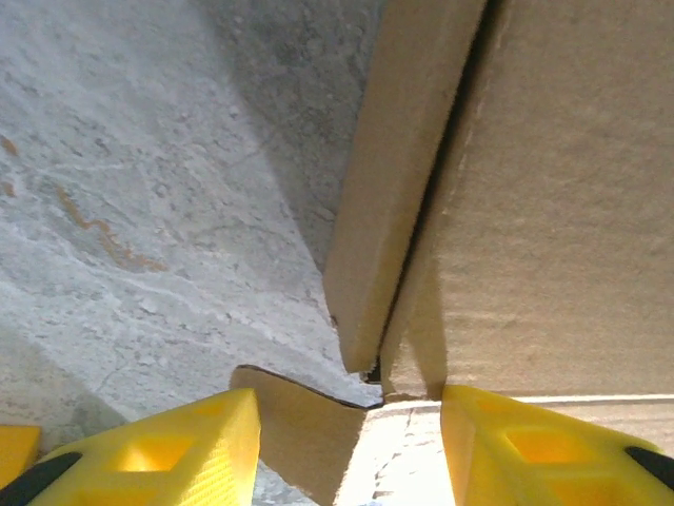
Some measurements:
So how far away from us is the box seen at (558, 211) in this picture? 7 cm.
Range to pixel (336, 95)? 10 cm.
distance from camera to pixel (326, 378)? 15 cm.
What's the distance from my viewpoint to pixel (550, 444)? 7 cm.
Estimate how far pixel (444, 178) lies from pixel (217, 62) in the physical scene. 6 cm.
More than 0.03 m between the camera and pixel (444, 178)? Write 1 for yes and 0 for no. 1
